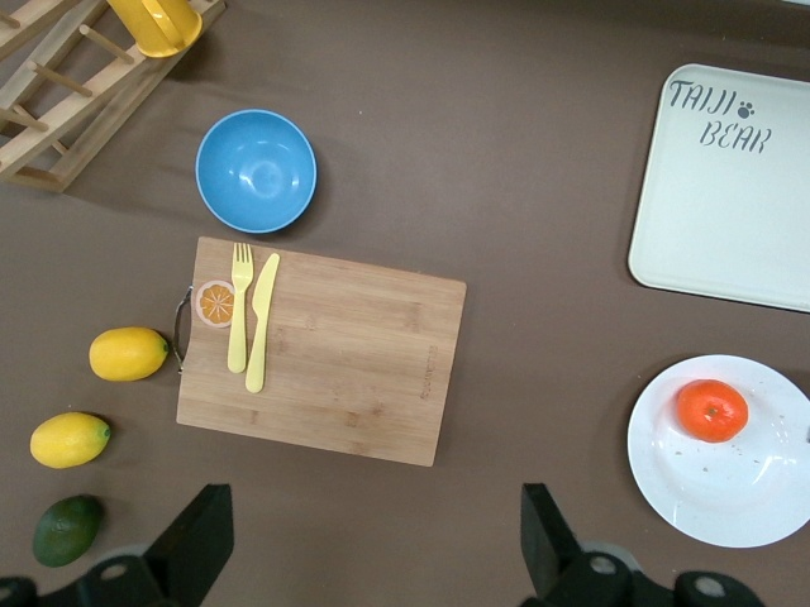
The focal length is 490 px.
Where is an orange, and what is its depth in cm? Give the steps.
Position in the image: (713, 411)
Edges: (712, 380), (712, 441)
Apparent size = 441 − 380 = 61 px
True size ≈ 7.6 cm
Depth = focal length × true size ÷ apparent size = 490 × 7.6 ÷ 61 = 61.0 cm
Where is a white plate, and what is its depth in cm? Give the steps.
Position in the image: (735, 493)
Edges: (718, 355), (718, 545)
Apparent size = 545 − 355 = 190 px
True size ≈ 24.8 cm
Depth = focal length × true size ÷ apparent size = 490 × 24.8 ÷ 190 = 64.0 cm
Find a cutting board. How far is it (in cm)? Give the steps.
Position in the image: (361, 334)
Edges: (190, 330), (449, 374)
Apparent size = √((449 − 190)² + (374 − 330)²) = 263 px
True size ≈ 32.5 cm
Depth = focal length × true size ÷ apparent size = 490 × 32.5 ÷ 263 = 60.6 cm
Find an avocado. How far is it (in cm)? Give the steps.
Position in the image: (68, 525)
Edges: (42, 517), (91, 542)
Apparent size = √((91 − 42)² + (542 − 517)²) = 55 px
True size ≈ 6.5 cm
Depth = focal length × true size ÷ apparent size = 490 × 6.5 ÷ 55 = 57.9 cm
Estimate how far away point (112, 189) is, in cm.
60.0
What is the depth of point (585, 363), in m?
0.621
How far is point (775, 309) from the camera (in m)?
0.614
